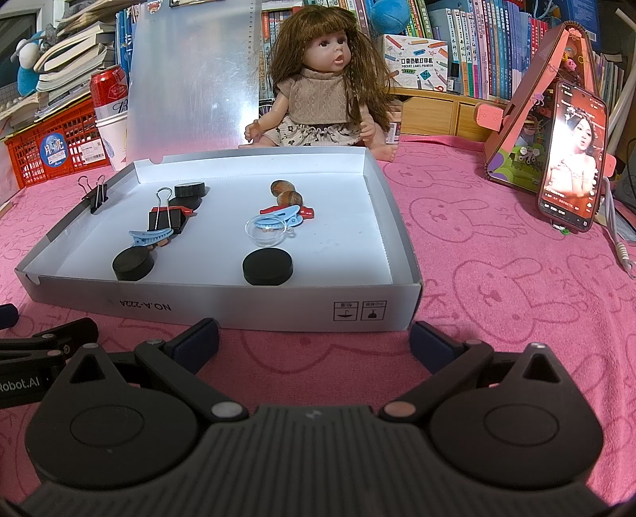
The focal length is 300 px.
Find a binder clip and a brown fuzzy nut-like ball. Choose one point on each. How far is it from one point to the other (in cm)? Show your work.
Binder clip: pixel (162, 218), depth ≈ 23.6 cm
Brown fuzzy nut-like ball: pixel (290, 198), depth ≈ 25.2 cm
Offset across the image ≈ 11.4 cm
Depth offset = 25.2 − 23.6 = 1.6 cm
Distance = √(offset across the image² + depth offset²) = √(11.4² + 1.6²) = 11.5 cm
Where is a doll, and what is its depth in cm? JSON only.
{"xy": [330, 78], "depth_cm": 35.9}
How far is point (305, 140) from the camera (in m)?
0.421
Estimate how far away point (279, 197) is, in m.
0.259
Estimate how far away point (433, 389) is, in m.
0.061
